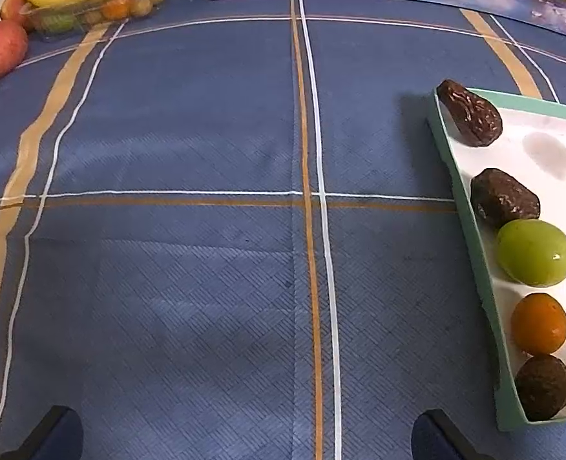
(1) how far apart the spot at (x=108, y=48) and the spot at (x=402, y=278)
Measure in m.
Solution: 0.362
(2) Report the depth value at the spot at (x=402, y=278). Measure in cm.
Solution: 21.9
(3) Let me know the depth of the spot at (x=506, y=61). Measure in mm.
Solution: 329
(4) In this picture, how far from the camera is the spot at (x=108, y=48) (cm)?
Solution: 36.0
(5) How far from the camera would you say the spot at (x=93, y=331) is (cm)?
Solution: 20.4
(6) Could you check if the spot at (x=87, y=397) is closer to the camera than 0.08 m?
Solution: no
